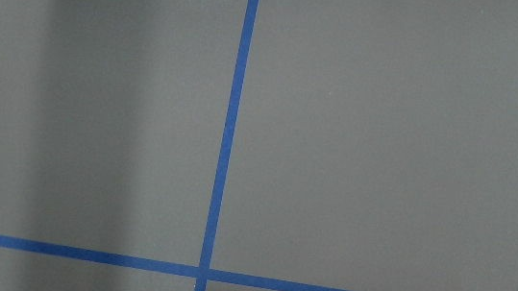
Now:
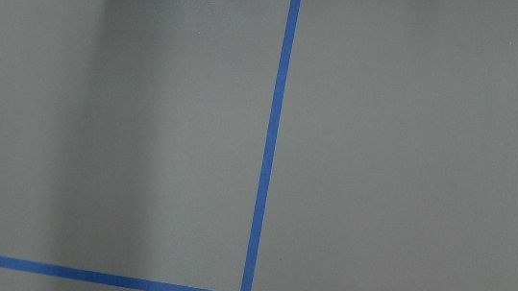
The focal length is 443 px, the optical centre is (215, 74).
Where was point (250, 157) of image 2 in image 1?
[211, 127]
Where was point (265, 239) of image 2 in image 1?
[226, 210]
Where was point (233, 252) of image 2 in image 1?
[192, 223]
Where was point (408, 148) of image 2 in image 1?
[375, 118]
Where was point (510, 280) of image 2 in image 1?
[476, 253]
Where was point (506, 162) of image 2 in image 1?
[475, 133]
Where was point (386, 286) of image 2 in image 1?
[350, 258]
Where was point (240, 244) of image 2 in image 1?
[200, 215]
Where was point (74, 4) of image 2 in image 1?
out of view
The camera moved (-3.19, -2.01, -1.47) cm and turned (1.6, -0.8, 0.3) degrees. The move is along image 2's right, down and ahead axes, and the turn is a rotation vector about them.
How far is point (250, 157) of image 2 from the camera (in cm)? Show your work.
Match in image 1: (211, 127)
Lens distortion: small
Corrected for the turn = (211, 127) rotated by (-1.6, 0.8, -0.3) degrees = (217, 140)
Parallax in x = 217 − 250 = -33 px
Pixels from centre = 217 − 215 = 2 px
Depth = (focal length × move right − pixels from centre × move ahead) ÷ parallax = (443 × (-3.19) − 2 × (-1.47)) ÷ (-33) = (-1413.17 − (-2.94)) ÷ (-33) = -1410.23 ÷ (-33) = 42.7 cm
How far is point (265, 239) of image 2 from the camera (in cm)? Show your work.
Match in image 1: (226, 210)
Lens distortion: small
Corrected for the turn = (226, 210) rotated by (-1.6, 0.8, -0.3) degrees = (233, 224)
Parallax in x = 233 − 265 = -32 px
Pixels from centre = 233 − 215 = 18 px
Depth = (focal length × move right − pixels from centre × move ahead) ÷ parallax = (443 × (-3.19) − 18 × (-1.47)) ÷ (-32) = (-1413.17 − (-26.46)) ÷ (-32) = -1386.71 ÷ (-32) = 43.3 cm
